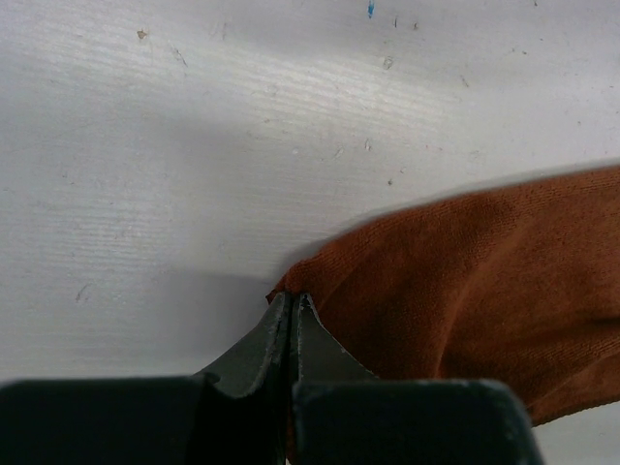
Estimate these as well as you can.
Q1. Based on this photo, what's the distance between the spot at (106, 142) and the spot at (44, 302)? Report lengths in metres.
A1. 0.062

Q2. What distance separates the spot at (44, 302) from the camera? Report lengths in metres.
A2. 0.134

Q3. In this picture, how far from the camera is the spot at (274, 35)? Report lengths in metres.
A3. 0.128

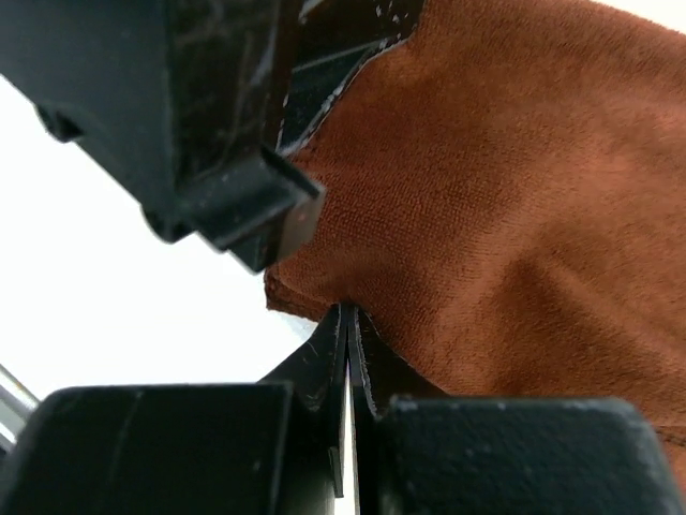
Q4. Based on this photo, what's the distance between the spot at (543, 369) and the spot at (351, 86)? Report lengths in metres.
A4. 0.110

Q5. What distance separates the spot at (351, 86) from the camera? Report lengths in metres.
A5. 0.136

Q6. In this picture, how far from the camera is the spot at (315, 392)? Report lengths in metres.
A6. 0.075

